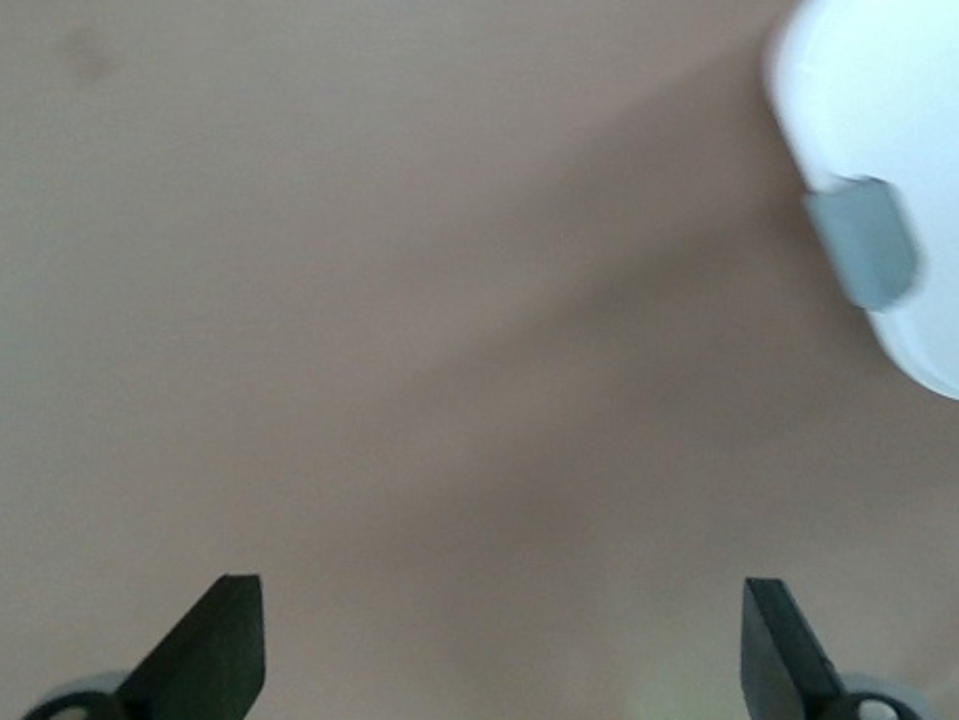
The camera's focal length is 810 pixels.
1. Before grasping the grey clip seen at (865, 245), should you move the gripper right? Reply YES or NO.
YES
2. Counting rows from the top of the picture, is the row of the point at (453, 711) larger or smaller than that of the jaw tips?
larger
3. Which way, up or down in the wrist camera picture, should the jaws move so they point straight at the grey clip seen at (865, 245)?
up
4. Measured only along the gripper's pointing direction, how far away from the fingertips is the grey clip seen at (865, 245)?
22.8 centimeters
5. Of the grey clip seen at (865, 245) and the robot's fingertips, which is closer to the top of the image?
the grey clip seen at (865, 245)
